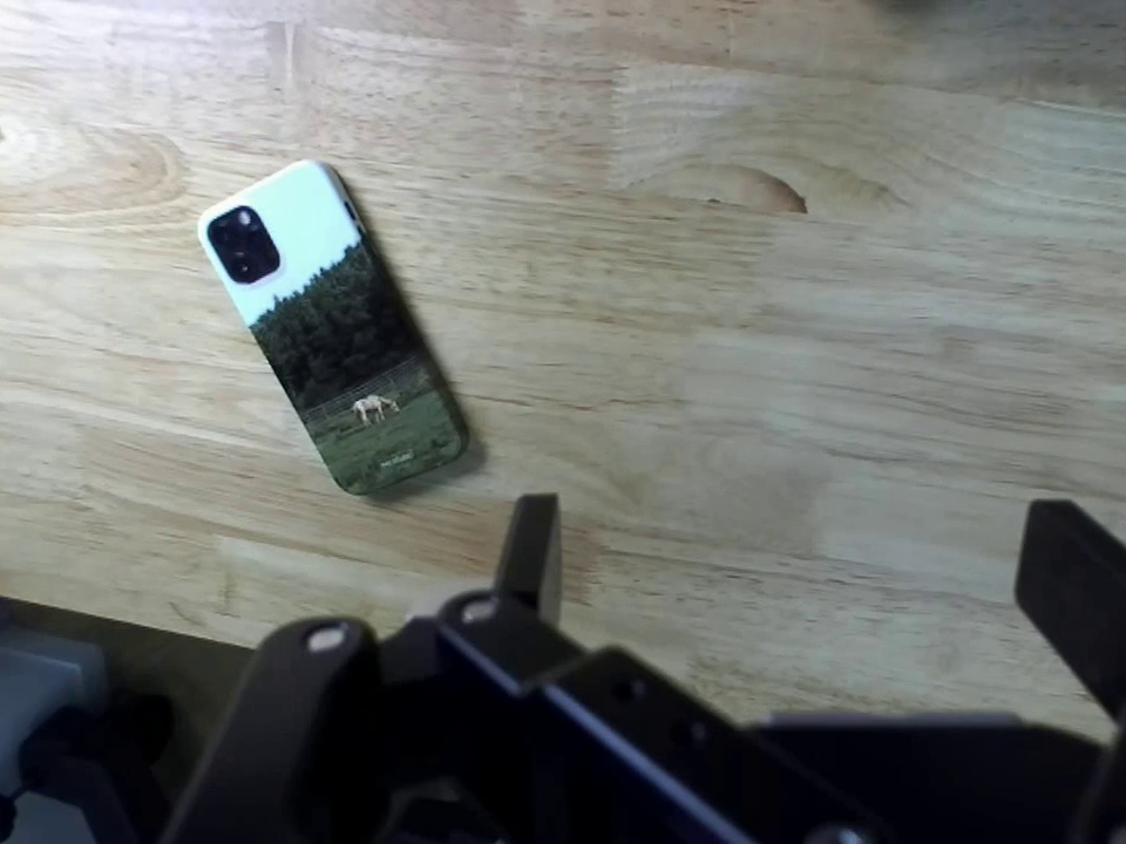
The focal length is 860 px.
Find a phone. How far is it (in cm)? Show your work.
Location: (336, 328)
Endpoints: (257, 183), (418, 484)
Apparent size = sqrt((418 - 257)^2 + (484 - 183)^2) = 341 px
Actual size: about 15.5 cm
Distance = focal length * actual size / apparent size = 860 * 15.5 / 341 = 39.1 cm
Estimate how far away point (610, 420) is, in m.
0.40
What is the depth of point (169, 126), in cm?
38.6
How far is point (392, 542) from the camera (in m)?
0.44
